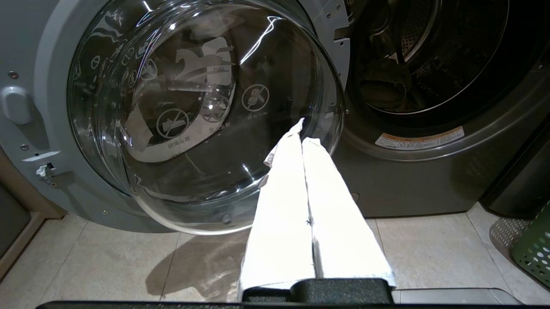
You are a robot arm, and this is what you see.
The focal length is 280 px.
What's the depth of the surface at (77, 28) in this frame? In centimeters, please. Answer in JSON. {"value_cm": 29.3}
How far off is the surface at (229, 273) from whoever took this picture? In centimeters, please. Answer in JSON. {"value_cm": 85.7}
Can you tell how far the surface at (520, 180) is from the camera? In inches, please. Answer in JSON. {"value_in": 34.7}
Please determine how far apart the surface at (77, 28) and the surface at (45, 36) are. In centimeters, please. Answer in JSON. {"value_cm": 3.2}
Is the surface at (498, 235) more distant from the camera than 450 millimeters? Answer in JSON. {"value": true}
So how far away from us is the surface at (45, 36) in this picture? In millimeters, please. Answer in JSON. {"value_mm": 288}
